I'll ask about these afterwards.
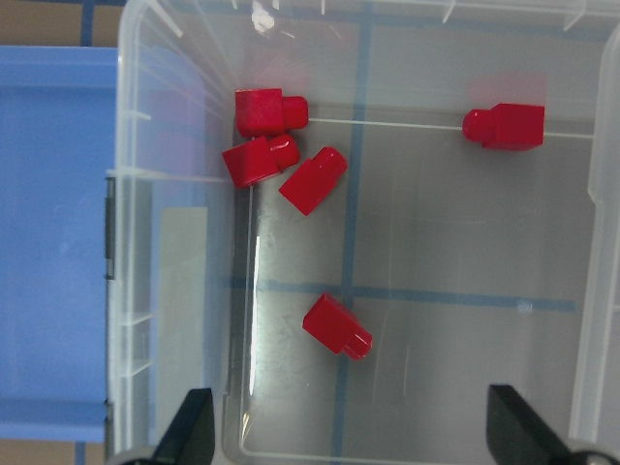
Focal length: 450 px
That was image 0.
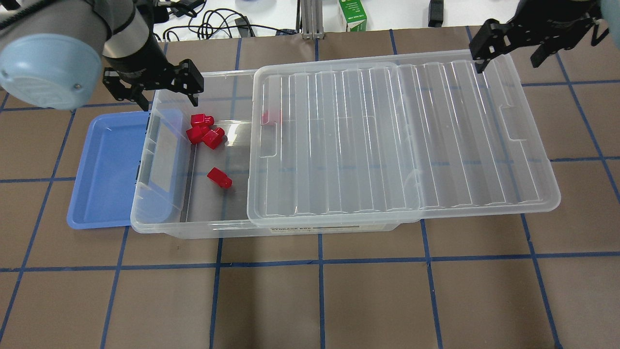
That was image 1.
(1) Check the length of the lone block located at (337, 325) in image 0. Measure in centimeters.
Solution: around 6.0 centimeters
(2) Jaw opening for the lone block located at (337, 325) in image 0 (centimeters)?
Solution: around 3.4 centimeters
